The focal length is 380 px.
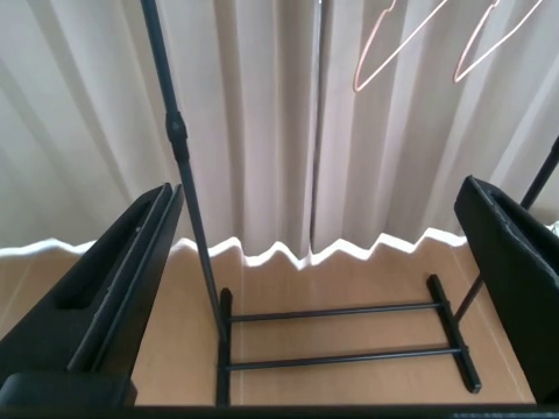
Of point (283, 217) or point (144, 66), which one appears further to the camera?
point (283, 217)

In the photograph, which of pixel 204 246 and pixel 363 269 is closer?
pixel 204 246

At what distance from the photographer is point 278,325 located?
1279 millimetres

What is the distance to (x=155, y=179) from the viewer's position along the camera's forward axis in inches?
47.83

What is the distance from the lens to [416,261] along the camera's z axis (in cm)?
145.1

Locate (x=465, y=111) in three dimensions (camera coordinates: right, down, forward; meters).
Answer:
(0.538, -0.285, 1.076)

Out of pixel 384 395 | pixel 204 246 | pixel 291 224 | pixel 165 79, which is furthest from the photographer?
pixel 291 224

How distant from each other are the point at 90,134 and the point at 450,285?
129.1 cm

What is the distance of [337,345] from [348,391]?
5.81 inches

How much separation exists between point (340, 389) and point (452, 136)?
0.834 meters

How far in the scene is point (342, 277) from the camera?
4.614 ft

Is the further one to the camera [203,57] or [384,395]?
[384,395]

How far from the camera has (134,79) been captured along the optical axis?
97.4cm

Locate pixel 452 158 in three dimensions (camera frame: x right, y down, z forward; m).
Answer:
(0.574, -0.168, 1.236)

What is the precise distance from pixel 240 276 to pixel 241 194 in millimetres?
355

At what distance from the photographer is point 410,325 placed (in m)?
1.264

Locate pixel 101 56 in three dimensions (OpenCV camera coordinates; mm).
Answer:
(-427, -370, 923)

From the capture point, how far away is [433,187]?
1.277m

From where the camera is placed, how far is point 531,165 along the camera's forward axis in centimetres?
125.5

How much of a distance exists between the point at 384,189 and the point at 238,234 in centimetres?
54.7

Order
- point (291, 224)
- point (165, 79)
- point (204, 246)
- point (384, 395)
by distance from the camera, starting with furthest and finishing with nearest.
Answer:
1. point (291, 224)
2. point (384, 395)
3. point (204, 246)
4. point (165, 79)

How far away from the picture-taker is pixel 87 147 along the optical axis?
3.641 ft

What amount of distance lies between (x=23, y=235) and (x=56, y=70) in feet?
2.483
